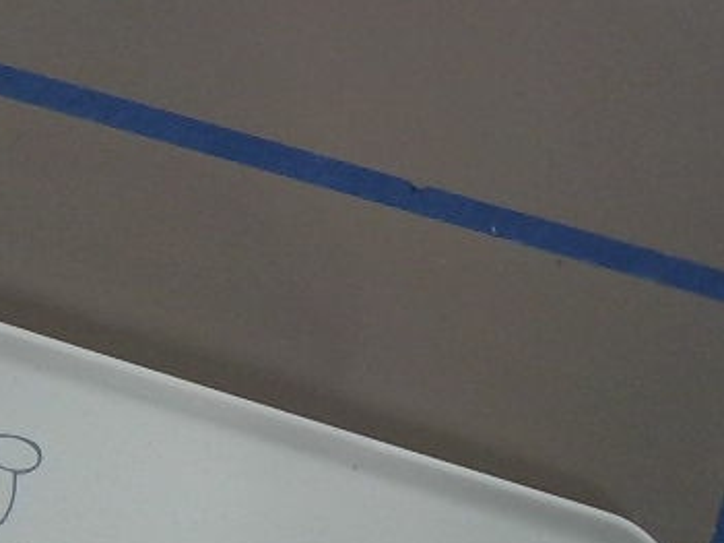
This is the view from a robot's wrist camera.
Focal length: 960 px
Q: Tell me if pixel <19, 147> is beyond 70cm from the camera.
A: No.
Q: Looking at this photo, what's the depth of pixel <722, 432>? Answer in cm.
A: 32.3cm.
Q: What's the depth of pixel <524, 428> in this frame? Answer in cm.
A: 32.0cm.
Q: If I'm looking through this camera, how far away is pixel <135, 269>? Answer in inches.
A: 12.5in.
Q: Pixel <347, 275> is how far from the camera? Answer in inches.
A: 12.6in.
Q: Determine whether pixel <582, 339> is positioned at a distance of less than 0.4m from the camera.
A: Yes.
